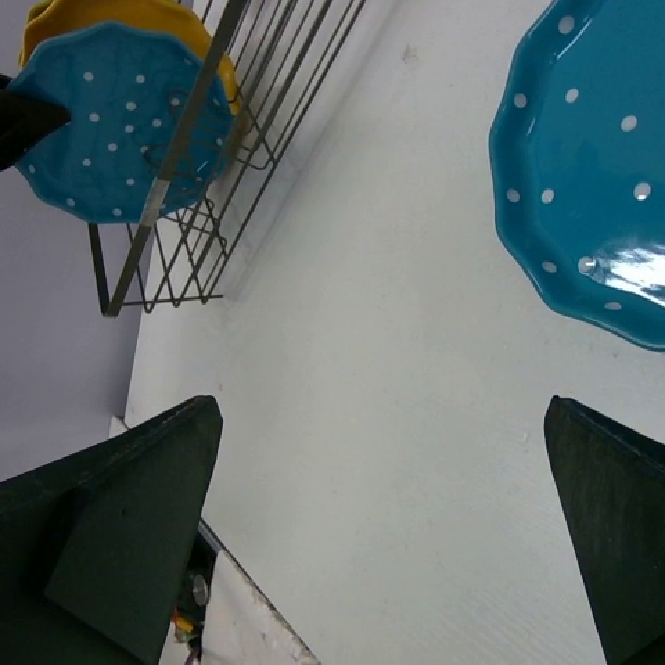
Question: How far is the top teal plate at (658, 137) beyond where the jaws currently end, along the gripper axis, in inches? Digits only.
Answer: 5.4

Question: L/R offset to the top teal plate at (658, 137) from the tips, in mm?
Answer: right 121

